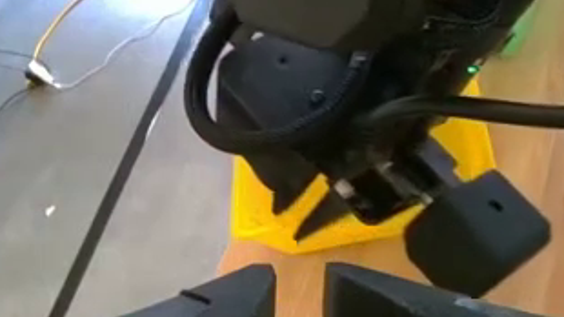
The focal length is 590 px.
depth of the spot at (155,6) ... 251.6cm
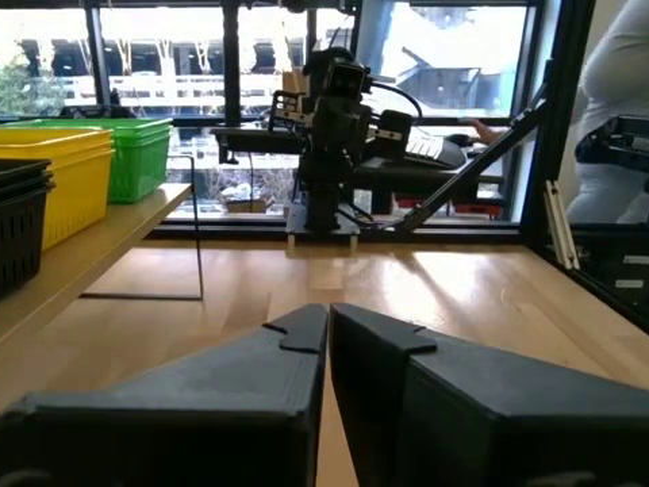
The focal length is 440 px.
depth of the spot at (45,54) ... 266.5cm
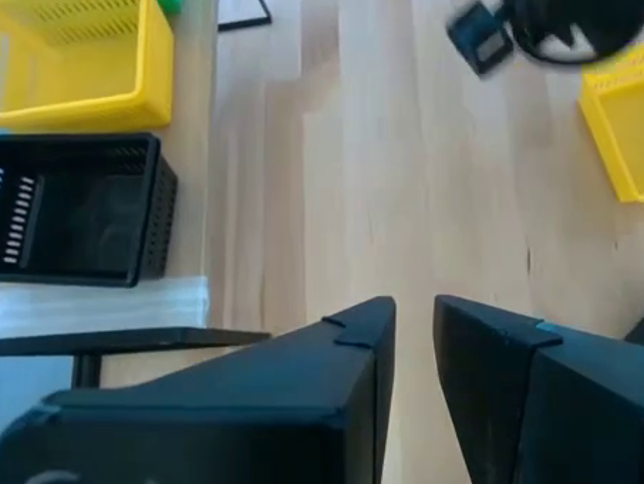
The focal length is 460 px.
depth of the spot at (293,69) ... 58.3cm
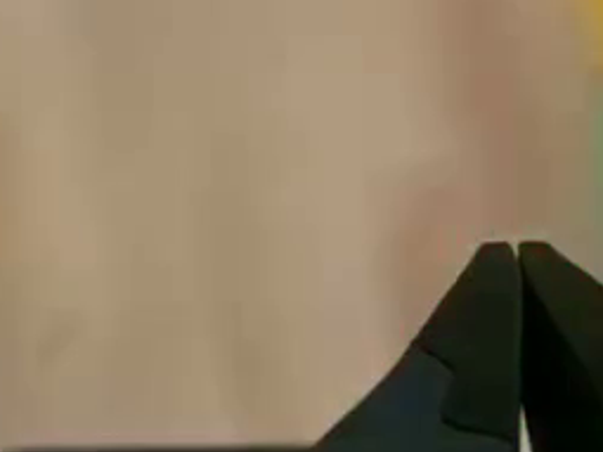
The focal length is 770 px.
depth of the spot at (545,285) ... 8.6cm
